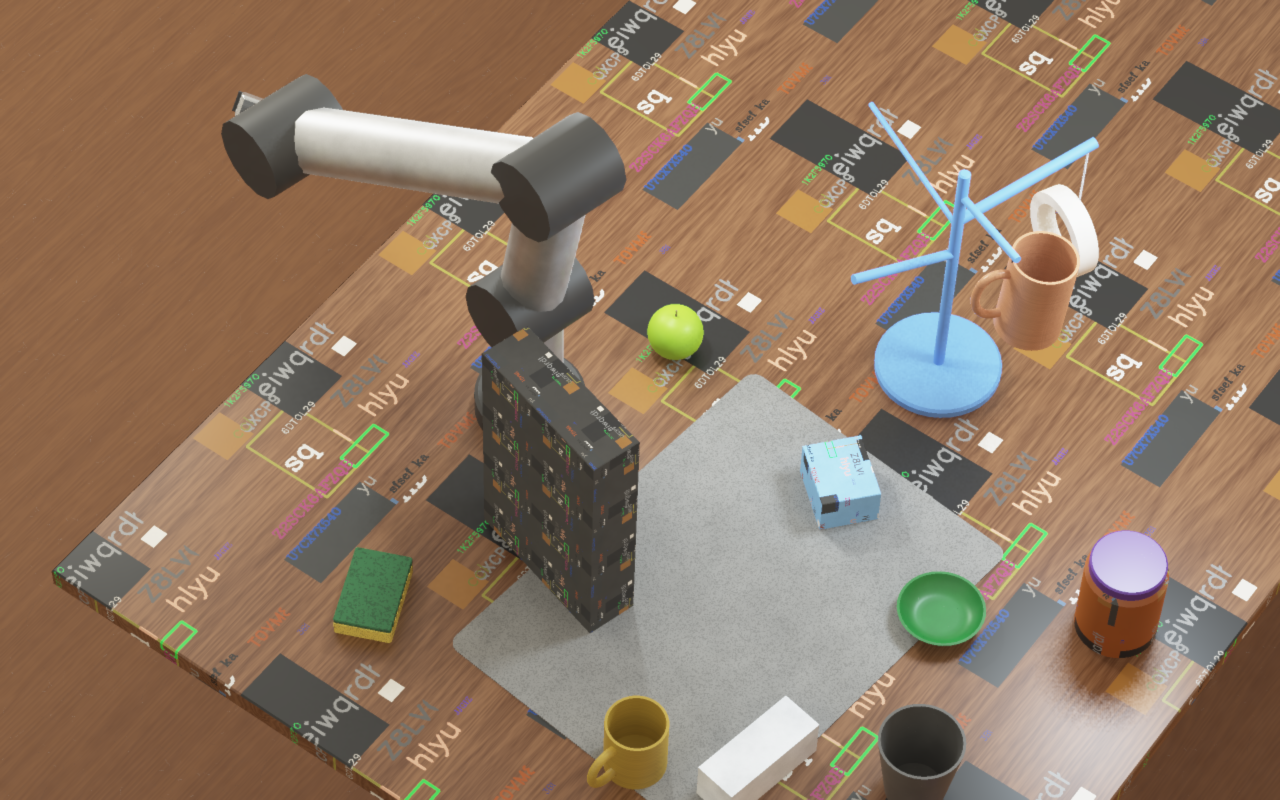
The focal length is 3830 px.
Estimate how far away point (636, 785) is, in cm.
398.3
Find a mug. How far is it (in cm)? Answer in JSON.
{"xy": [1032, 291], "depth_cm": 403.7}
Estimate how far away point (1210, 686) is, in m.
4.84
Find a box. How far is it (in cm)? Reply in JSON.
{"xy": [840, 482], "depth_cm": 417.2}
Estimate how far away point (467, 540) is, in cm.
417.6
